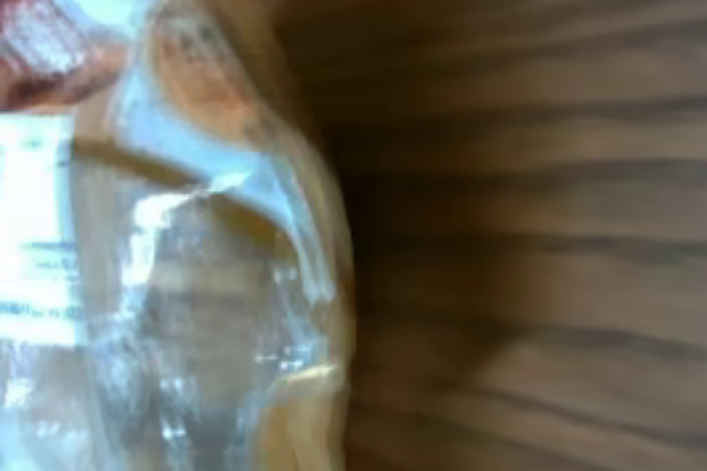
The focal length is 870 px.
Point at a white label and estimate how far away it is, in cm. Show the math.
Pixel: (9, 150)
Edges: (5, 114), (18, 340)
Span in pixels = sqrt((18 - 5)^2 + (340 - 114)^2) = 226 px
True span ≈ 3.8 cm
Distance = focal length * true span / span in pixels = 870 * 3.8 / 226 = 14.6 cm
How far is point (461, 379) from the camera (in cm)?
12.1
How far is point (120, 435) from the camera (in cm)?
13.1
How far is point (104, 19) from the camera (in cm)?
13.2
